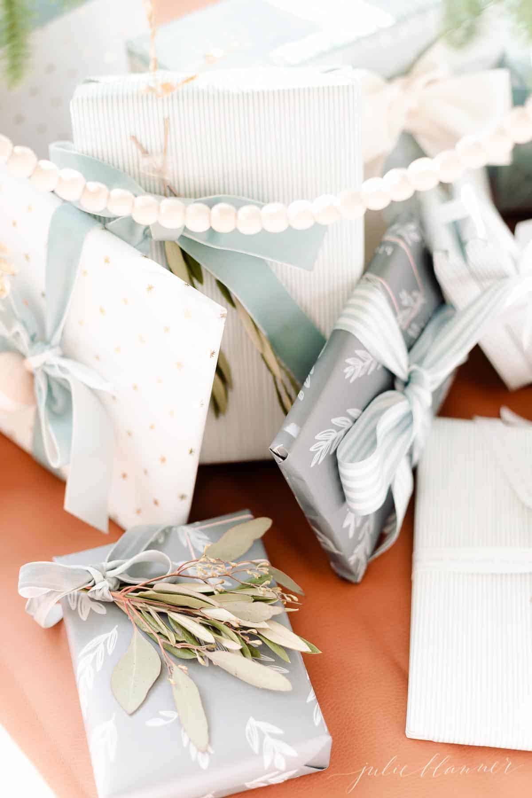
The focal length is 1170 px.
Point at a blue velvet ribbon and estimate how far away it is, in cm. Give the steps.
Position in the image: (227, 259)
Edge pixels: (57, 142), (323, 336)
Size in pixels = sqrt((323 - 57)^2 + (336 - 142)^2) = 329 px
True size: about 22.8 cm
Distance = focal length * true size / size in pixels = 1170 * 22.8 / 329 = 81.1 cm
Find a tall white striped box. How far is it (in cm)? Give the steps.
Position in the image: (256, 167)
Edge pixels: (214, 74), (269, 454)
Size in pixels = sqrt((269 - 214)^2 + (454 - 74)^2) = 384 px
True size: about 25.9 cm
Distance = focal length * true size / size in pixels = 1170 * 25.9 / 384 = 78.9 cm
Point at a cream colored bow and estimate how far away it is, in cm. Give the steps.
Position in the image: (429, 104)
Edge pixels: (362, 128), (509, 77)
Size in pixels = sqrt((509 - 362)^2 + (128 - 77)^2) = 156 px
True size: about 13.0 cm
Distance = focal length * true size / size in pixels = 1170 * 13.0 / 156 = 97.5 cm
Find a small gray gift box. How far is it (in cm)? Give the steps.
Position in the image: (347, 402)
Edge pixels: (331, 565), (408, 214)
Size in pixels = sqrt((408 - 331)^2 + (565 - 214)^2) = 359 px
True size: about 24.9 cm
Distance = focal length * true size / size in pixels = 1170 * 24.9 / 359 = 81.2 cm
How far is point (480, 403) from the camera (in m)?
0.99
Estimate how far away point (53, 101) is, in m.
1.05
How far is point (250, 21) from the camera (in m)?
0.97
